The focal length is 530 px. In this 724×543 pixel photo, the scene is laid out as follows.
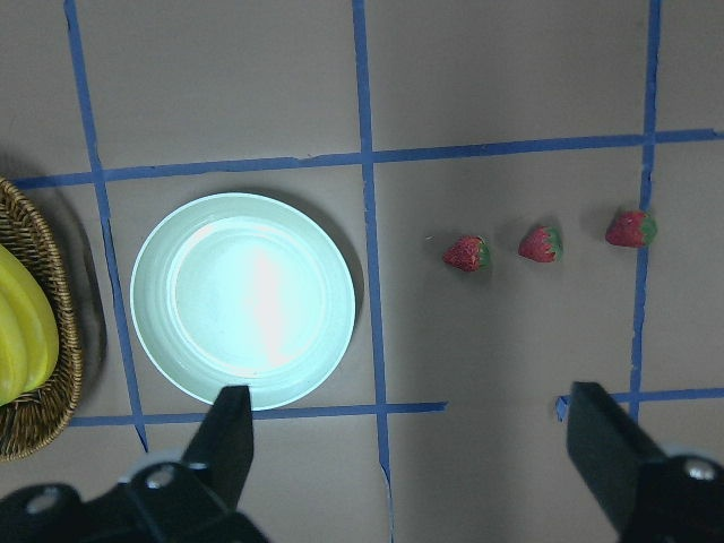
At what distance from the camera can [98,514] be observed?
9.7cm

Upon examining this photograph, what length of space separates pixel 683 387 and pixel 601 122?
0.848ft

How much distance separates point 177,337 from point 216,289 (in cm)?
6.0

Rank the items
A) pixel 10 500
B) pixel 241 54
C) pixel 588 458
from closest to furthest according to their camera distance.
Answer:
pixel 10 500, pixel 588 458, pixel 241 54

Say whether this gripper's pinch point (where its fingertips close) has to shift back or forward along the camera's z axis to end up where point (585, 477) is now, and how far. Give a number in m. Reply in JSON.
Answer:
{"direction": "back", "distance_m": 0.025}

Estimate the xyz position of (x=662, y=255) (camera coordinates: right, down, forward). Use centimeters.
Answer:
(25.6, -1.3, 46.5)

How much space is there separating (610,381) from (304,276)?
299mm

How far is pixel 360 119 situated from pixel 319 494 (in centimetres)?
36.3

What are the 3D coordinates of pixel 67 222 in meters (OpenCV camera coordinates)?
(-0.271, -0.042, 0.471)

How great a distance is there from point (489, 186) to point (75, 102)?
1.179 ft

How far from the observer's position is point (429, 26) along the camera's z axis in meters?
0.43

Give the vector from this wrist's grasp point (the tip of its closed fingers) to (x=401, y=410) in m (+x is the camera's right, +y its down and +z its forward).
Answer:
(0.017, 0.095, 0.345)

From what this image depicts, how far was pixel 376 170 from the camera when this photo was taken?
0.45 metres

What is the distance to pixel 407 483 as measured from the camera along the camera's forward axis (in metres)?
0.52

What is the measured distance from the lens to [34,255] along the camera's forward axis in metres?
0.47

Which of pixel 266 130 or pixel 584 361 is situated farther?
pixel 584 361

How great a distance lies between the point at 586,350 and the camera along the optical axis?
1.596 feet

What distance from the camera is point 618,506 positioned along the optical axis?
11.5 centimetres

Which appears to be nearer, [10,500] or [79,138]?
[10,500]

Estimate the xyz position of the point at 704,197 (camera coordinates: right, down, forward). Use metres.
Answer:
(0.286, -0.062, 0.453)

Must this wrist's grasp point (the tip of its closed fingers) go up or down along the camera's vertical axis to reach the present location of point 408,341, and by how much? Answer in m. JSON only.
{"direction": "down", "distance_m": 0.027}

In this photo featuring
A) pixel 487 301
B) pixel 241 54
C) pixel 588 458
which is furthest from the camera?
pixel 487 301

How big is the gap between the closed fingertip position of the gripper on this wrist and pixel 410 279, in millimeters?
318

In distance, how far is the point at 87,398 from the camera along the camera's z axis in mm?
511

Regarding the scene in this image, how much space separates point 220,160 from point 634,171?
0.35m

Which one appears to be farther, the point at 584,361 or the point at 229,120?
the point at 584,361

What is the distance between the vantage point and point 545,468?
0.52m
